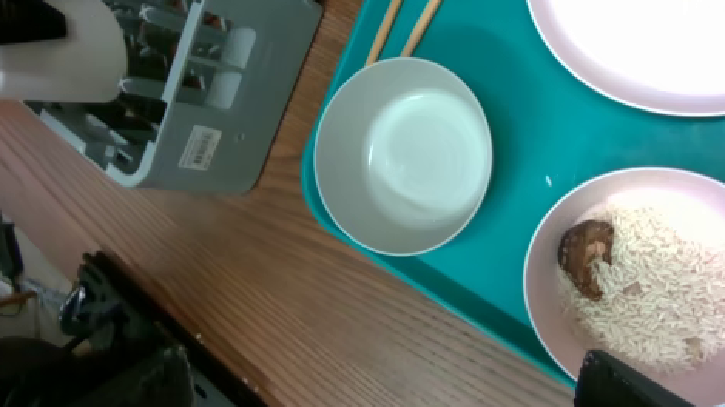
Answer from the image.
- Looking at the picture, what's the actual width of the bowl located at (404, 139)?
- 11.4 cm
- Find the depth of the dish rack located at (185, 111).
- 33.2 cm
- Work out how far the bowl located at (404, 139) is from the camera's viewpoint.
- 34.6 cm
